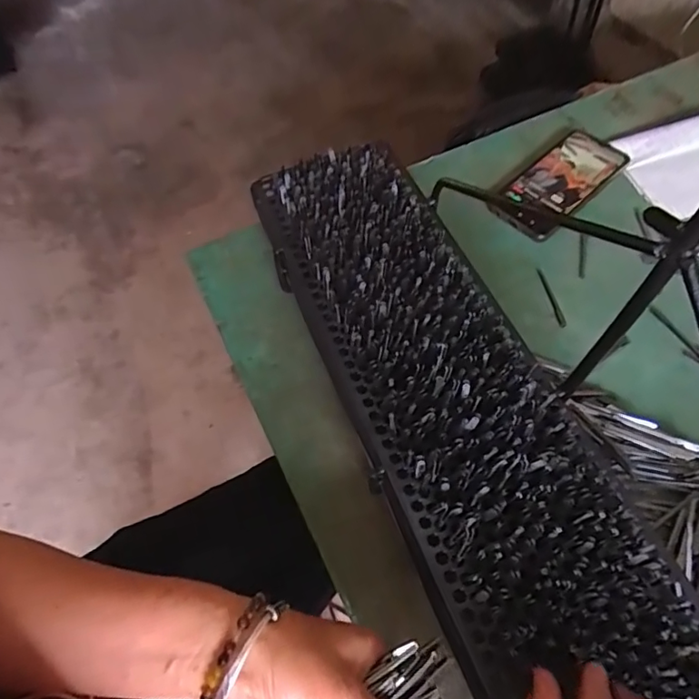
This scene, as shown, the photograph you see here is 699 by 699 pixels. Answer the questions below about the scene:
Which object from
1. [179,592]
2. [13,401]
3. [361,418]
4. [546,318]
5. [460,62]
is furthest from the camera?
[460,62]

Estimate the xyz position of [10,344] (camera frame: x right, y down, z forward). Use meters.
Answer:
(-0.804, -0.012, 1.239)

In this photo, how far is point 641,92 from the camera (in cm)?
64.4

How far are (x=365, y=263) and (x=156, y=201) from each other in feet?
3.91

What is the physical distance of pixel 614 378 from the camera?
468 mm

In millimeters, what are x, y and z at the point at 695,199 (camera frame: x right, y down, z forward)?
(370, -161, 558)

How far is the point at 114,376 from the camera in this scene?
1.19 m

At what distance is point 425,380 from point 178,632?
0.21 meters

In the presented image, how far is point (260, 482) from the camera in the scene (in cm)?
51.5

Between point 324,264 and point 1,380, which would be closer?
point 324,264

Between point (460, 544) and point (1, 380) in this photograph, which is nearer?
point (460, 544)

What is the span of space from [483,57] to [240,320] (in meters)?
1.42

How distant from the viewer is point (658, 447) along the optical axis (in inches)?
16.55

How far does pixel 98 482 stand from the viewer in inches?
42.23

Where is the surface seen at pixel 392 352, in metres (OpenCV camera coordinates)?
(0.032, 0.002, 0.387)

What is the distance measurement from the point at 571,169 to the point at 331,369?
38.1 cm

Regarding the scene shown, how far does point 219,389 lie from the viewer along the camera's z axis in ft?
3.79

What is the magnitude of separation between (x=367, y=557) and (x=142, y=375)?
937 mm

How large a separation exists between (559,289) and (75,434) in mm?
1017

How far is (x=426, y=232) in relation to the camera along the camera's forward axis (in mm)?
446

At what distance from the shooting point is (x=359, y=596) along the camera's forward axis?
1.253ft

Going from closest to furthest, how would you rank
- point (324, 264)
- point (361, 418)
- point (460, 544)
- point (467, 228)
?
point (460, 544), point (361, 418), point (324, 264), point (467, 228)
